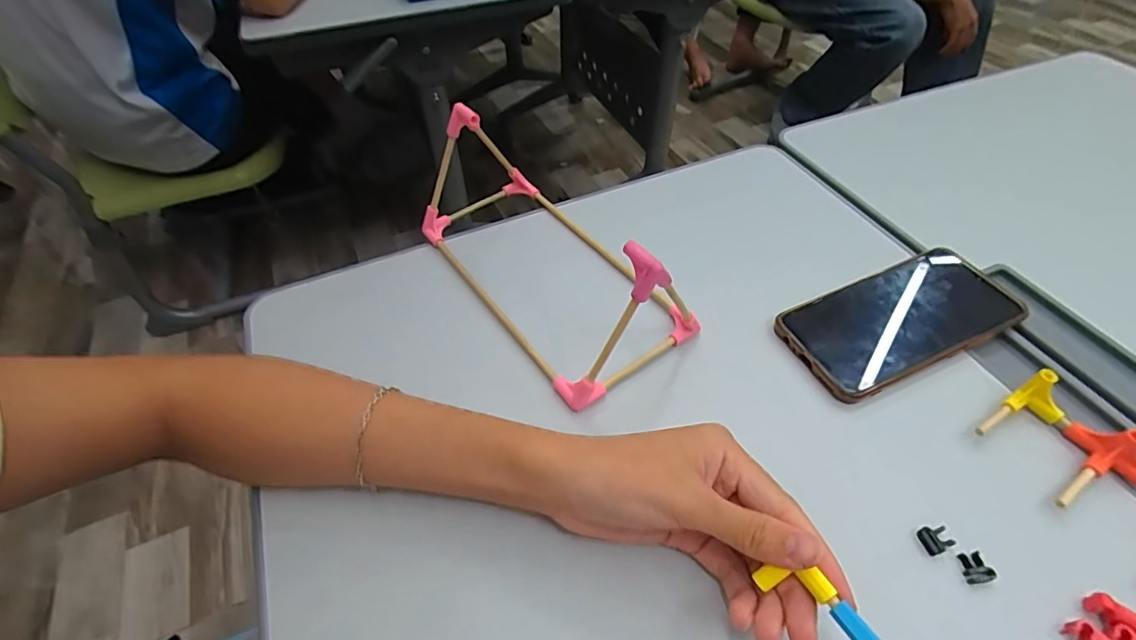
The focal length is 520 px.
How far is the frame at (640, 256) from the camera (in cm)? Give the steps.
Edges: (453, 105), (664, 354)
True span ≈ 23.6 cm
Span in the image = √((664 − 453)² + (354 − 105)²) = 326 px
Depth = focal length × true span / span in the image = 520 × 23.6 / 326 = 37.6 cm
